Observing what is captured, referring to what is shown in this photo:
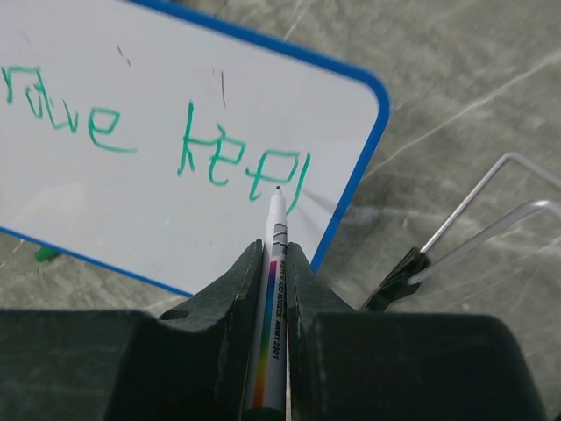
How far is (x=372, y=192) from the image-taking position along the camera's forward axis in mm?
280

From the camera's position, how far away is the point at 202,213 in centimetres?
23.4

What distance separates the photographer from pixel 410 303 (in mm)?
268

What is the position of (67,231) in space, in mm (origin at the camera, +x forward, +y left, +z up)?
(268, 174, -18)

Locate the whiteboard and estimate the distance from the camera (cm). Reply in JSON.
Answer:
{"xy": [131, 176], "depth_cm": 22.8}

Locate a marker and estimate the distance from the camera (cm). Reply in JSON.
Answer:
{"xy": [276, 288], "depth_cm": 11.3}

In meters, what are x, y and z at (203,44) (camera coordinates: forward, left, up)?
(0.174, 0.043, 0.084)

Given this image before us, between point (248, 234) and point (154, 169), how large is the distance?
0.07 metres

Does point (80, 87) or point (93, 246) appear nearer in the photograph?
point (80, 87)

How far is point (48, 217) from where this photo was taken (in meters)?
0.26

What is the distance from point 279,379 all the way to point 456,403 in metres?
0.06

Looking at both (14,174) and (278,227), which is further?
(14,174)

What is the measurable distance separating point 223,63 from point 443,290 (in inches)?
8.78

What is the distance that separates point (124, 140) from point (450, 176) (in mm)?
236

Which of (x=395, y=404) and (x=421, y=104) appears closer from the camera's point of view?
(x=395, y=404)

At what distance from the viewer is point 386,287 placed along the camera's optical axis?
0.820ft

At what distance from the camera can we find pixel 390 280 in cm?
25.3

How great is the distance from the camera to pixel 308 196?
0.21 m

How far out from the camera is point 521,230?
0.25 m
